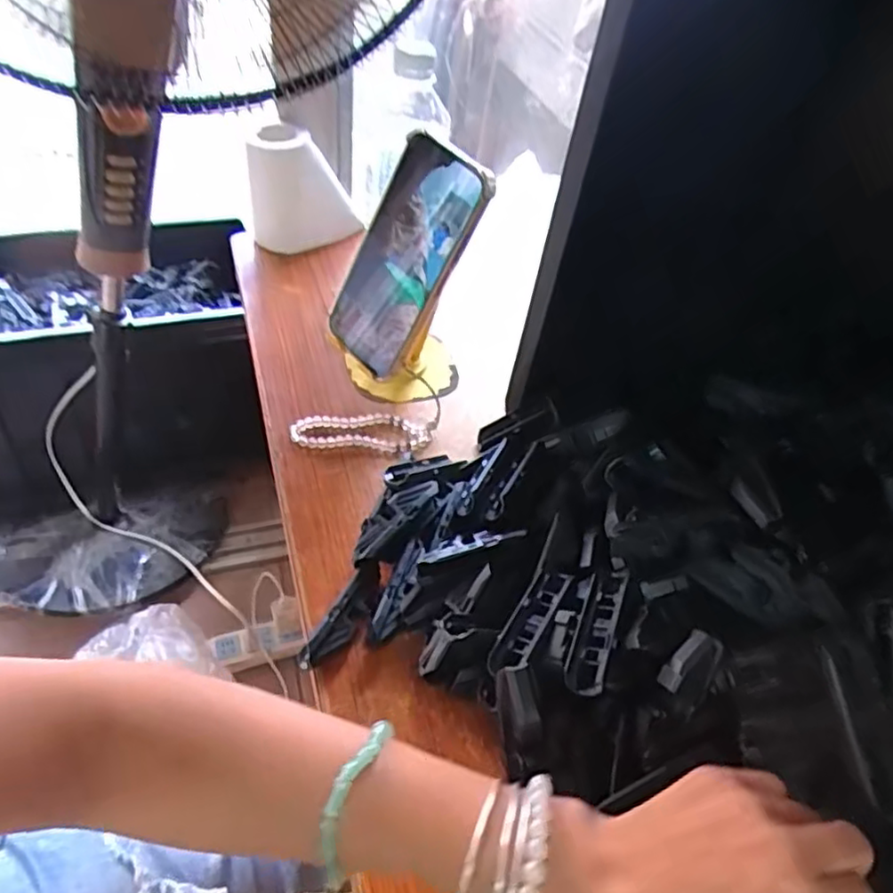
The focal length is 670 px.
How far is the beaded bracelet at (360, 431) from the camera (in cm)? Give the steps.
Edges: (290, 428), (432, 438)
True size ≈ 10.9 cm
Apparent size = √((432 - 290)² + (438 - 428)²) = 142 px
Distance from the camera = focal length · true size / apparent size = 670 · 10.9 / 142 = 51.4 cm
